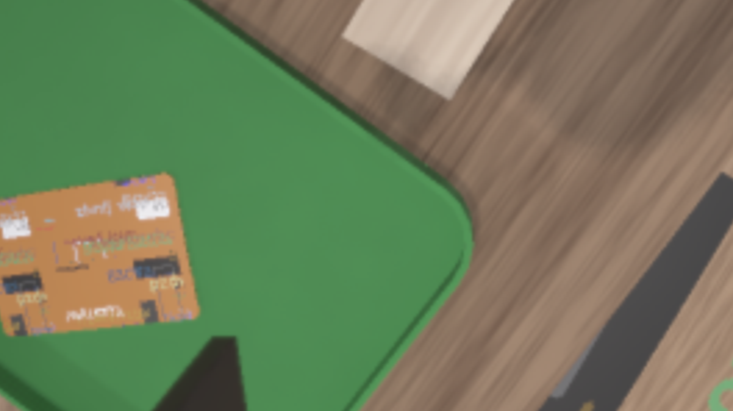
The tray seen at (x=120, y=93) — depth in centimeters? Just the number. 29.6
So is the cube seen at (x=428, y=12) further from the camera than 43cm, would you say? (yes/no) no
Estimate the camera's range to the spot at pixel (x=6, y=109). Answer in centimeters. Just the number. 30.3
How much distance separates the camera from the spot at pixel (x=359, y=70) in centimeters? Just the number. 28.7
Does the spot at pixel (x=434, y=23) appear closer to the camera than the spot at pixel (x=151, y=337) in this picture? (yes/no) yes
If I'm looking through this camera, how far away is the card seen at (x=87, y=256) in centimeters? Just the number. 31.1
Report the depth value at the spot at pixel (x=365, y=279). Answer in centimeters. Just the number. 30.1
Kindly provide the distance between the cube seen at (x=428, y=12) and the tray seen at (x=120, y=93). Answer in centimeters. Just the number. 11.7
